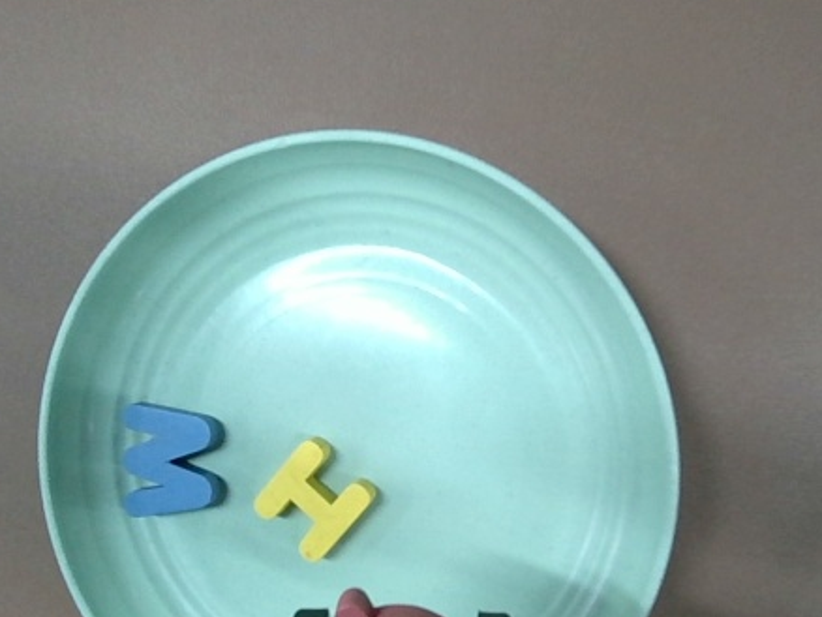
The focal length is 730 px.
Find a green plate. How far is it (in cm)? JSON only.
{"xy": [372, 293], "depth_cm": 23.4}
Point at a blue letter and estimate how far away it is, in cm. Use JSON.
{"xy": [184, 434], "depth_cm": 24.1}
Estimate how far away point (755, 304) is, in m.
0.22
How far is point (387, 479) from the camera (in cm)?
23.8
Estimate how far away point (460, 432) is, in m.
0.23
